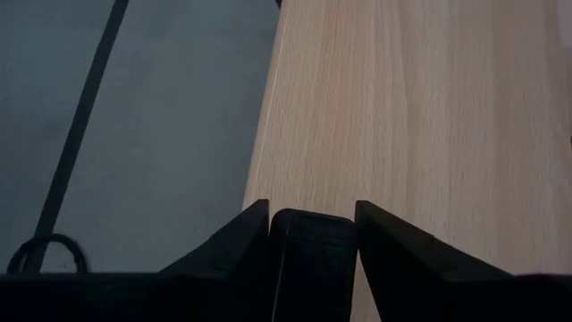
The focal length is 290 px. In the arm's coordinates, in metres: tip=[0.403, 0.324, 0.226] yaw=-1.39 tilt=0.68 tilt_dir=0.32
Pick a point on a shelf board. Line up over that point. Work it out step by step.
Shelf board: pixel (402, 126)
Spot straight below the gripper: (314, 213)
Error right in the picture ≈ 0.055 m
Error up in the picture ≈ 0.062 m
Picture right, in the arm's axes = (cos(yaw), sin(yaw)) = (cos(-1.39), sin(-1.39)) = (0.180, -0.984)
Picture up, in the arm's axes = (-sin(yaw), cos(yaw)) = (0.984, 0.180)
Move = error right · picture right + error up · picture up = 0.055 · (0.180, -0.984) + 0.062 · (0.984, 0.180) = (0.071, -0.043) m
Goal = tip + move = (0.403, 0.324) + (0.071, -0.043) = (0.474, 0.281) m
Distance to move = √(0.071² + (-0.043)²) = 0.083 m
Lined up already (within 0.02 m)? 0.083 ≥ 0.02, so no
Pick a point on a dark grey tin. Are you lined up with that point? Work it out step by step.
Dark grey tin: pixel (312, 260)
Spot straight below the gripper: (314, 213)
Error right in the picture ≈ -0.001 m
Error up in the picture ≈ -0.017 m
Picture right, in the arm's axes = (cos(yaw), sin(yaw)) = (cos(-1.39), sin(-1.39)) = (0.180, -0.984)
Picture up, in the arm's axes = (-sin(yaw), cos(yaw)) = (0.984, 0.180)
Move = error right · picture right + error up · picture up = -0.001 · (0.180, -0.984) + (-0.017) · (0.984, 0.180) = (-0.017, -0.002) m
Goal = tip + move = (0.403, 0.324) + (-0.017, -0.002) = (0.386, 0.322) m
Distance to move = √((-0.017)² + (-0.002)²) = 0.017 m
Lined up (within 0.02 m)? 0.017 < 0.02, so yes
